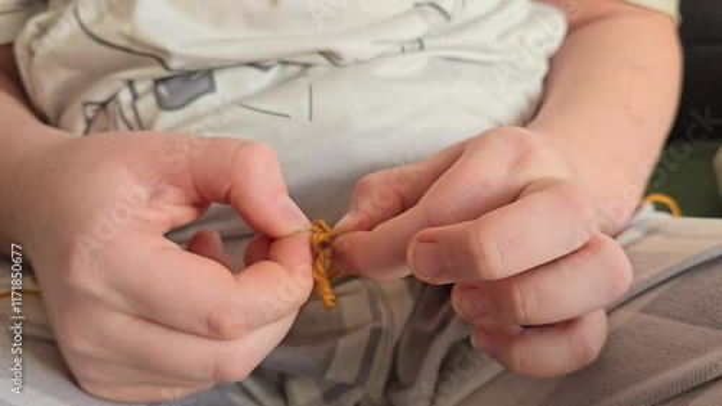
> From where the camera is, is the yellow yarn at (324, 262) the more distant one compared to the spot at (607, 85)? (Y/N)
N
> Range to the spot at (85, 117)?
The spot at (85, 117) sits about 49.9 centimetres away.
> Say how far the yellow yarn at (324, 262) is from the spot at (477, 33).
The distance is about 13.4 centimetres.
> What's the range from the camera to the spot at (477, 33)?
Roughly 50.9 centimetres.
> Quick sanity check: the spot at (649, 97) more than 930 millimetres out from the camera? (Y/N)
N
